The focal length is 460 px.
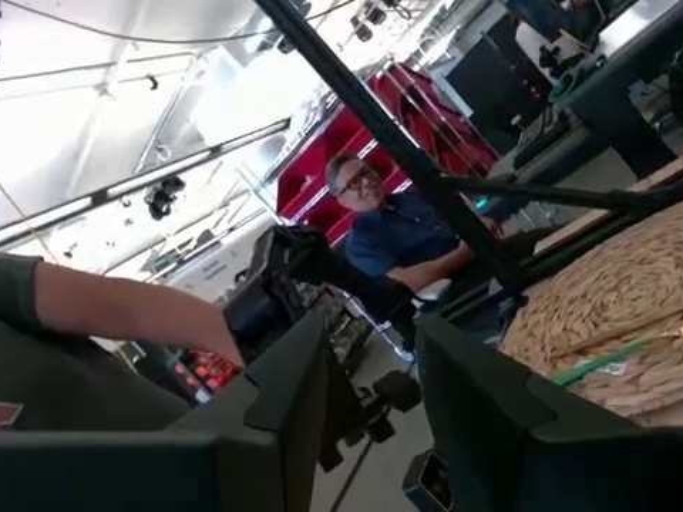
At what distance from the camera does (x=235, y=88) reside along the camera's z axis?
3752 mm

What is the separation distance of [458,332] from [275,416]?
0.154 ft

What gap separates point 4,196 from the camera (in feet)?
9.98

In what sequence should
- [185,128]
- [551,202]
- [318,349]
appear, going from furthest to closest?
[185,128]
[551,202]
[318,349]

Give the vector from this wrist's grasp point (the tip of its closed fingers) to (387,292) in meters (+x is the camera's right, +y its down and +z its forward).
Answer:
(0.082, 0.052, 0.796)

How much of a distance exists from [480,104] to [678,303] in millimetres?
3417

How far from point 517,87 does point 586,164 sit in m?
2.76

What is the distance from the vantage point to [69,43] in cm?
278.2

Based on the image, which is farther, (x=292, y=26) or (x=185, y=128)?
(x=185, y=128)

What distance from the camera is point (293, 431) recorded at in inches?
2.46

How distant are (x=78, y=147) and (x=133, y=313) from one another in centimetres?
336.7

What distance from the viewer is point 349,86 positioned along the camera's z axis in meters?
0.74

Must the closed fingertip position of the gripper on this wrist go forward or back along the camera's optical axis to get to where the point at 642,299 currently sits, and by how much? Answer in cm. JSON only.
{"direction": "forward", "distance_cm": 37.8}

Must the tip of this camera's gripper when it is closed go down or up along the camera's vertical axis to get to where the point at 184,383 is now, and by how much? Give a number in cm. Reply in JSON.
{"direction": "down", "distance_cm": 92.3}

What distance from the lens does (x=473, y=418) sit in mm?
75

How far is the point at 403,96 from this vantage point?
3.01 m

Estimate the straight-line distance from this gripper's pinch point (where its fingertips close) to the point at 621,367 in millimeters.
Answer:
410

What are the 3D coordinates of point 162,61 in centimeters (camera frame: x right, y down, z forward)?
(-135.7, -147.6, 345.3)

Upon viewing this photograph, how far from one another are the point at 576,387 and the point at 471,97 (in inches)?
137.48

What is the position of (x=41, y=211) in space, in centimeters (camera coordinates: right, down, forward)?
(-179.3, -26.9, 269.9)

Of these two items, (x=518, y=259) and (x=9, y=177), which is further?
(x=9, y=177)

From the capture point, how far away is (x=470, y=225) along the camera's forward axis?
0.76 metres

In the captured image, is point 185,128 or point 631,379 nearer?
point 631,379

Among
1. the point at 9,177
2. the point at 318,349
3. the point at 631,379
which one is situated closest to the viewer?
the point at 318,349

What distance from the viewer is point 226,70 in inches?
146.78

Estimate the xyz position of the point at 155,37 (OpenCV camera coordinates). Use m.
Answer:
(-1.306, -1.536, 3.190)

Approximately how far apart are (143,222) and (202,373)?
172.3cm
